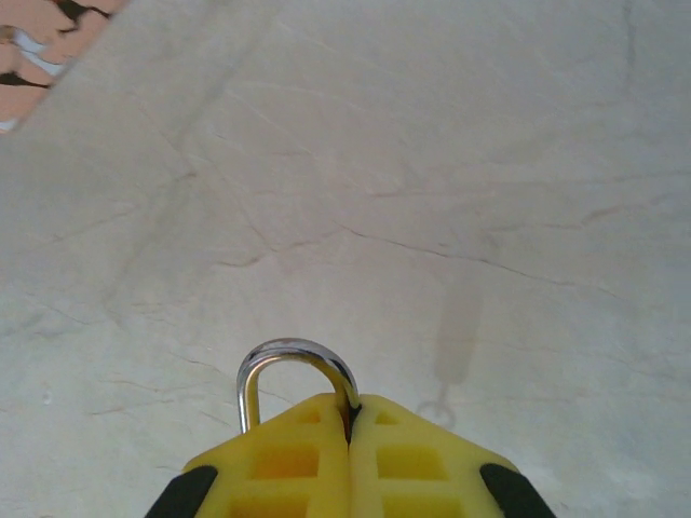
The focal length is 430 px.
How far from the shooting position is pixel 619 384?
148mm

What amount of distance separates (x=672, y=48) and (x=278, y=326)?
17.9 cm

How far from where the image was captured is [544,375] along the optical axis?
0.510 feet

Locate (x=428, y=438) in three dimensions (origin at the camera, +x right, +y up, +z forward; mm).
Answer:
(15, -30, 71)

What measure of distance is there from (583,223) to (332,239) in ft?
0.315

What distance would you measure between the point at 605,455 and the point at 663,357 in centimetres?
4.0

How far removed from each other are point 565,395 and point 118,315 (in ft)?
0.699

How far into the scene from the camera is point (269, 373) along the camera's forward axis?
19.4cm

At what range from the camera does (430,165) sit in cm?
16.8

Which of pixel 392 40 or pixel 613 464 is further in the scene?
pixel 392 40

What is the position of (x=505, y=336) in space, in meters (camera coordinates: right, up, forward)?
(0.062, -0.029, 0.160)

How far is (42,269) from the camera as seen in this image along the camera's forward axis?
242 millimetres

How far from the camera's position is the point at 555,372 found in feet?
0.506

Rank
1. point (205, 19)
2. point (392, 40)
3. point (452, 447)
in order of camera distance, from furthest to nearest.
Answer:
point (205, 19) > point (392, 40) > point (452, 447)

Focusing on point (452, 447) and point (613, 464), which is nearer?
point (452, 447)

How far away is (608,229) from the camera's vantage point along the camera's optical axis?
14.8 cm

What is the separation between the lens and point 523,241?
0.515 ft

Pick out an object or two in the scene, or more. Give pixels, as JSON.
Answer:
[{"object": "padlock", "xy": [297, 356]}]
